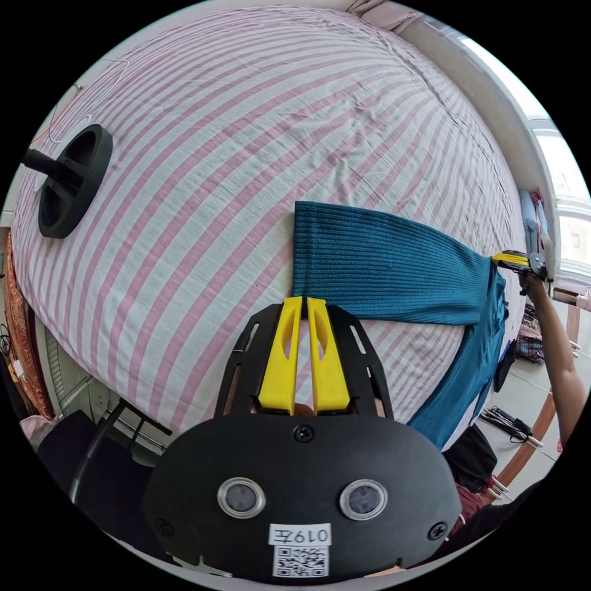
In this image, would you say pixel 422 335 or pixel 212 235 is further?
pixel 422 335

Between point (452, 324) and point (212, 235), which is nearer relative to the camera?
point (212, 235)

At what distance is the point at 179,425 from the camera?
16.0 centimetres

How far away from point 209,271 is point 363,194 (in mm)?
188

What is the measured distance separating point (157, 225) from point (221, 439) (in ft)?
0.58

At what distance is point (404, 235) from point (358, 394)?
0.21 meters

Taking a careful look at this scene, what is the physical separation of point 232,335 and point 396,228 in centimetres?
22.4

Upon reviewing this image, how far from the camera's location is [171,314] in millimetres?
142

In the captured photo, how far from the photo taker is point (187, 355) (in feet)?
0.49

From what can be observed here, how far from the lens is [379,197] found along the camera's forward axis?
17.9 centimetres

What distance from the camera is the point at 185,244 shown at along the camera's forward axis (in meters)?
0.14

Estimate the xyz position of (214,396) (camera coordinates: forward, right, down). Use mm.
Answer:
(164, -95, 109)

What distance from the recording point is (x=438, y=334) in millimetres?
258

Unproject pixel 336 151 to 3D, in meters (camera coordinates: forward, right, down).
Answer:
(0.156, 0.044, -0.171)

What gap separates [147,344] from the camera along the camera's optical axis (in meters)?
0.14

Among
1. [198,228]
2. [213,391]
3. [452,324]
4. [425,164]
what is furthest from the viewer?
[452,324]

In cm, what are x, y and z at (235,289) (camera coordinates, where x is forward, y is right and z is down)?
(15.9, -6.0, -0.9)

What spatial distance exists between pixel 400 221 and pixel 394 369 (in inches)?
8.76

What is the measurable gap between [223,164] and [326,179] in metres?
0.11

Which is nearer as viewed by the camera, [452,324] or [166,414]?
[166,414]

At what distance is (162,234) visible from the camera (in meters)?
0.13

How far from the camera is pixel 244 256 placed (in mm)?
157

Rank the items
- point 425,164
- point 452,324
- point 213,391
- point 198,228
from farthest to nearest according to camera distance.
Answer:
point 452,324, point 425,164, point 213,391, point 198,228
